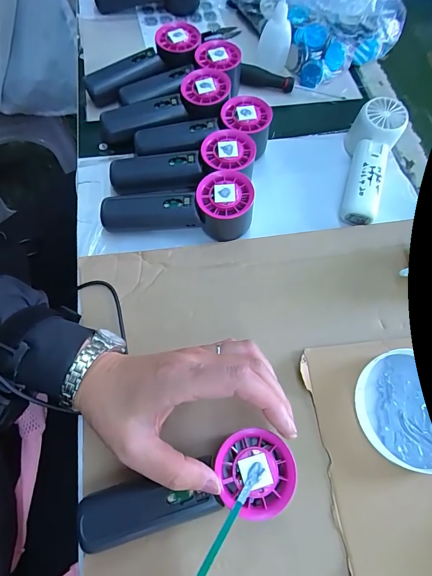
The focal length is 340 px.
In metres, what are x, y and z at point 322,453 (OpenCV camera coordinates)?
(0.092, 0.142, 0.292)

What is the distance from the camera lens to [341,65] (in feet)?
1.580

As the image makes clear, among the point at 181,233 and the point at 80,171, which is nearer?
the point at 181,233

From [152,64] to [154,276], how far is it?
0.280 m

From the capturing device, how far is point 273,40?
456 millimetres

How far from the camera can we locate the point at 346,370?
31.8 centimetres

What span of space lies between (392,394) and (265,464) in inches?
5.81

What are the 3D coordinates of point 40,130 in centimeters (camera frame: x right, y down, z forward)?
(-42.5, -38.2, 82.0)

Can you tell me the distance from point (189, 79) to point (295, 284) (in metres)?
0.272

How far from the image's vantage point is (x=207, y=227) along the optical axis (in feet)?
1.198

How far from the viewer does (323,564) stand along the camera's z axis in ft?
0.845

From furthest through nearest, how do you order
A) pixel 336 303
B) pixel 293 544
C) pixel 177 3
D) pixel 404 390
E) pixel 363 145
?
pixel 177 3
pixel 363 145
pixel 336 303
pixel 404 390
pixel 293 544

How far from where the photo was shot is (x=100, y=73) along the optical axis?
0.428m

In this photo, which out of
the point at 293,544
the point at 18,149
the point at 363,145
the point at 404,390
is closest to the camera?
the point at 293,544

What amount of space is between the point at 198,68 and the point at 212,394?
0.379 m

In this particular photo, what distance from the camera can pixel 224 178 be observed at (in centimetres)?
34.3

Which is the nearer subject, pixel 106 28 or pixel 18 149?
pixel 106 28

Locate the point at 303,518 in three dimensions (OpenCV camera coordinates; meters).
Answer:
(0.069, 0.183, 0.268)

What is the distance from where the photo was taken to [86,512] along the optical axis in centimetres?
23.9

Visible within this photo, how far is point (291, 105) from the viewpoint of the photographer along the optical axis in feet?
1.547

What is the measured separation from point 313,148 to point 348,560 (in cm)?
43.3

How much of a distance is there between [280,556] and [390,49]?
0.660m

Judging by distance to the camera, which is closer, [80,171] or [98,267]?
[98,267]
